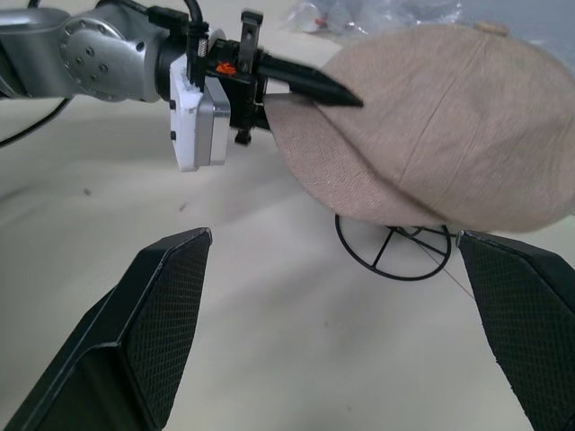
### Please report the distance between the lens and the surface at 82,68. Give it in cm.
23.7

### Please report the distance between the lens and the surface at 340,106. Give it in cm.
22.7

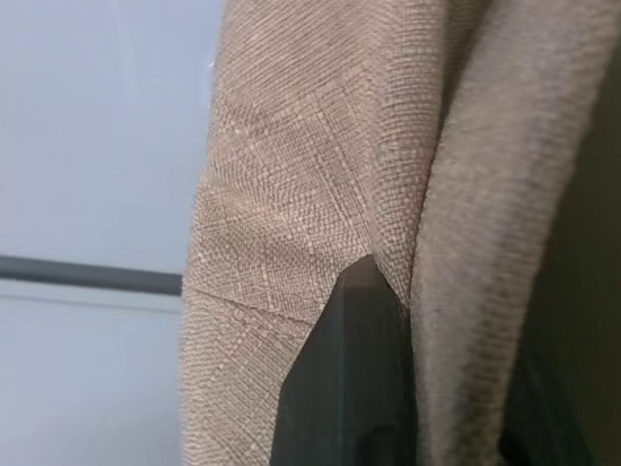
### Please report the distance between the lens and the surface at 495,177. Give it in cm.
6.0

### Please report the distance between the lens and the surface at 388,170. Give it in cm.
7.9

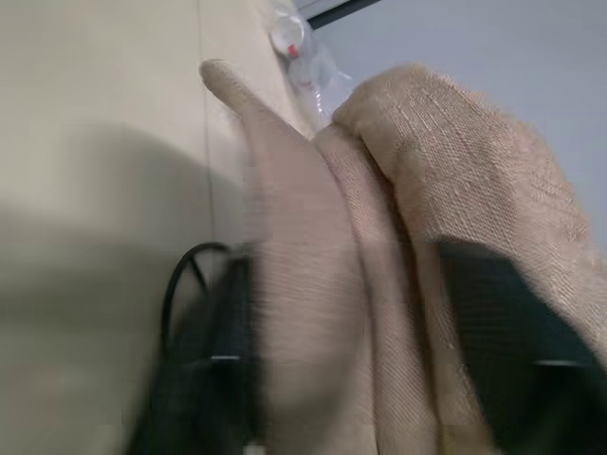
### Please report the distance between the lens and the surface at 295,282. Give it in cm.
8.9

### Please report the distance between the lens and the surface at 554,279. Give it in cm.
9.7

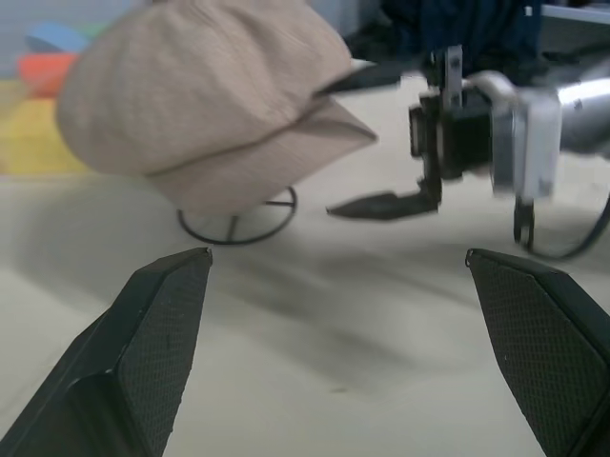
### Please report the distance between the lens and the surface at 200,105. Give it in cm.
21.5

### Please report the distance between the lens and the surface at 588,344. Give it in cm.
6.1

